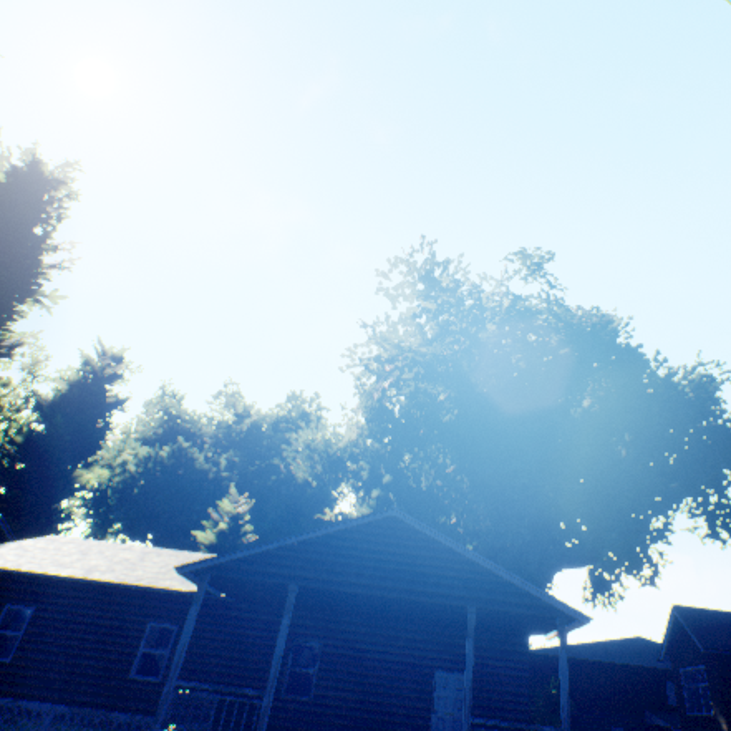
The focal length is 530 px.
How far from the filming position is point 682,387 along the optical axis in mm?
33684

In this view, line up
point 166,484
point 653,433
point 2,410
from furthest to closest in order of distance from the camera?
1. point 166,484
2. point 2,410
3. point 653,433

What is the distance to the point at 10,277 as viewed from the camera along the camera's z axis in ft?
44.1

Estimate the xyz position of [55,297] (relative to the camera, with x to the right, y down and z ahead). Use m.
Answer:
(-8.08, -1.90, 15.09)

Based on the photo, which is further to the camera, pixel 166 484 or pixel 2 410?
pixel 166 484

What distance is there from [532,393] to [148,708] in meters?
23.9

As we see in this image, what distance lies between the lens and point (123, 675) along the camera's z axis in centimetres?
1979

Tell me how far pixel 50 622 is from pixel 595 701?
43.1 m

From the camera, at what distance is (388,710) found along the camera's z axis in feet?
61.3

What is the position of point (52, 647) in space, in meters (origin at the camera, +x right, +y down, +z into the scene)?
(-10.17, 9.19, 20.37)

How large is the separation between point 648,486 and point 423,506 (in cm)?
1619

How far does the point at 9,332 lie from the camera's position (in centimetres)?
1382

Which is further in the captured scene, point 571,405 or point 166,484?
point 166,484

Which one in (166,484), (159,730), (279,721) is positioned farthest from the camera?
(166,484)

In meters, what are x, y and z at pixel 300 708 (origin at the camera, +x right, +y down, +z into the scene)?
(-1.86, 10.90, 18.91)

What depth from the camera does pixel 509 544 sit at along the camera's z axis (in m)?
31.7

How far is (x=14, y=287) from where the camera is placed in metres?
13.6

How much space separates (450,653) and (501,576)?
5.78m

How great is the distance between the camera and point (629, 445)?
33.6 meters

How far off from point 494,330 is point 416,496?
424 inches

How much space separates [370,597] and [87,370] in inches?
1680

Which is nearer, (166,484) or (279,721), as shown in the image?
(279,721)

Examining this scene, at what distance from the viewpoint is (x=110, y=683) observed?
776 inches
